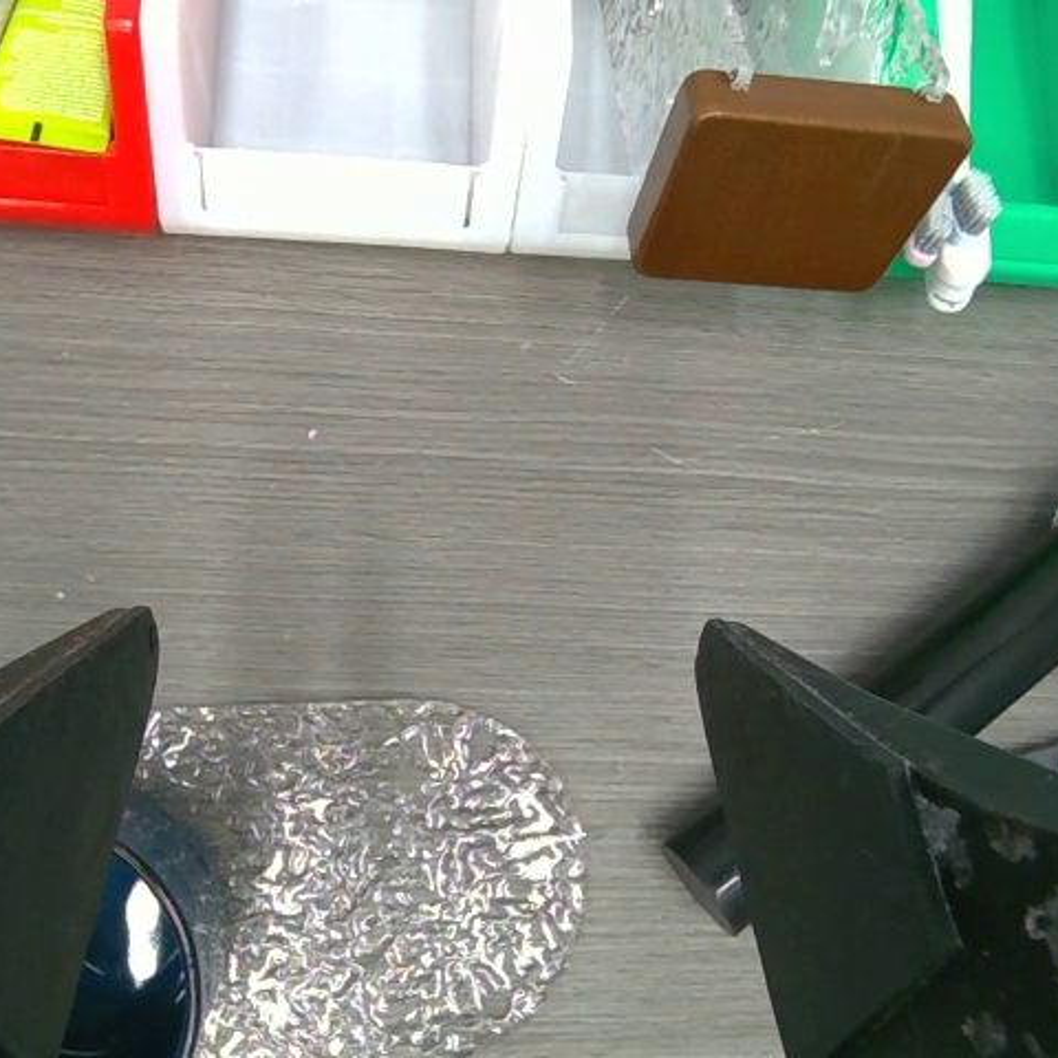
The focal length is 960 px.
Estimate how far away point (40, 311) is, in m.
0.34
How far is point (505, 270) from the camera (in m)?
0.36
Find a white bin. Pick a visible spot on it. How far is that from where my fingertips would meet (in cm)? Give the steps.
Where the fingertips would meet: at (417, 640), depth ≈ 14.9 cm
White bin: at (338, 109), depth ≈ 36.7 cm
Ahead = object depth - fingertip depth = 36.7 - 14.9 = 21.8 cm
Right of the fingertips ≈ -3.5 cm
Down from the fingertips ≈ -18.0 cm
Straight-line distance = sqrt(ahead^2 + right^2 + down^2) = sqrt(21.8^2 + (-3.5)^2 + (-18.0)^2) = 28.5 cm
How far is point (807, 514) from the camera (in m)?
0.36
